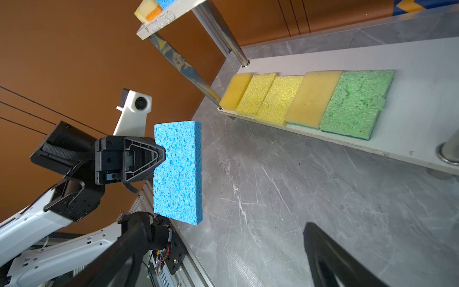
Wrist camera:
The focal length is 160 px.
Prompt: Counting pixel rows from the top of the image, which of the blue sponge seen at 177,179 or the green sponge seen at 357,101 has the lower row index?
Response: The green sponge.

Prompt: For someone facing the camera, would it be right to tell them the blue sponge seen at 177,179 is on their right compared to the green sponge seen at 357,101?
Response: Yes.

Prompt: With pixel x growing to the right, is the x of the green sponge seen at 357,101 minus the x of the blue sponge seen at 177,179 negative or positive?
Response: Positive.

